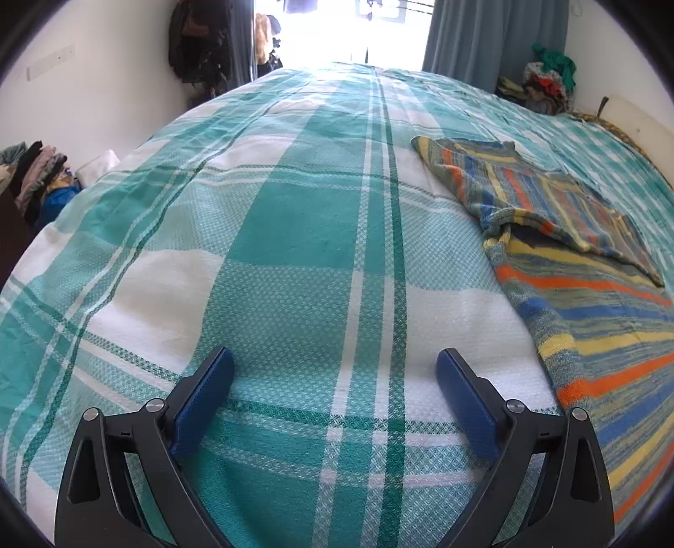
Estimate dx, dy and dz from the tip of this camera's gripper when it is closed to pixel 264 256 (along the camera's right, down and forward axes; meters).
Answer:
(-0.035, -0.047, 0.001)

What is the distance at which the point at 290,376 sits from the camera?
0.293 feet

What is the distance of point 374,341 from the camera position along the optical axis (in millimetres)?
101

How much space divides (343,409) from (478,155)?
299mm

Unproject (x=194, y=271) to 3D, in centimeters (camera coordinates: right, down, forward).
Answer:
(-7.3, -0.4, 12.3)

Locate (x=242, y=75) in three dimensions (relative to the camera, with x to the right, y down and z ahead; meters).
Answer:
(-0.780, -1.755, 1.630)

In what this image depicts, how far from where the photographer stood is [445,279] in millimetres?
125

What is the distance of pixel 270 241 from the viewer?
0.138 m

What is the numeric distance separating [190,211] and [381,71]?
1042 millimetres

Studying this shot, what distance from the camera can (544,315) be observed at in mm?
99

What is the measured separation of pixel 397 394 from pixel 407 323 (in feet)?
0.105

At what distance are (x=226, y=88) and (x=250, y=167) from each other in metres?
2.175

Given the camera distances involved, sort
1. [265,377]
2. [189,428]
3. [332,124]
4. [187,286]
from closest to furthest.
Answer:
[189,428]
[265,377]
[187,286]
[332,124]

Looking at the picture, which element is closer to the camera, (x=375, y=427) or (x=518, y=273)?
(x=375, y=427)

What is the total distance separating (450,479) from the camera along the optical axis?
0.066 meters

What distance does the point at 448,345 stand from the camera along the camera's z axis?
3.90 inches

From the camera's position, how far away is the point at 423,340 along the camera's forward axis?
10.1 centimetres

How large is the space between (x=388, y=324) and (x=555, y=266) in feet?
0.453

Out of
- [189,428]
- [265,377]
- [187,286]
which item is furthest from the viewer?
[187,286]

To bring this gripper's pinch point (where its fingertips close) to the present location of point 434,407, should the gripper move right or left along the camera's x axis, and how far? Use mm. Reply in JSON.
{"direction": "right", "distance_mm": 39}

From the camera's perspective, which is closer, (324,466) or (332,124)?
(324,466)

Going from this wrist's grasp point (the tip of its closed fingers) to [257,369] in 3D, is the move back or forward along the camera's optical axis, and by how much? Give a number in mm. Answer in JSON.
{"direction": "back", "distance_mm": 38}

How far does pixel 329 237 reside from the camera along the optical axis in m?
0.142

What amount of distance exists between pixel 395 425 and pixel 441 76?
1585 millimetres

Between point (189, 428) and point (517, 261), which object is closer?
point (189, 428)

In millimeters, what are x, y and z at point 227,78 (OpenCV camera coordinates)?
(-846, -1610, 1490)

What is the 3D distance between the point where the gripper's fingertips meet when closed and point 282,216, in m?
0.083
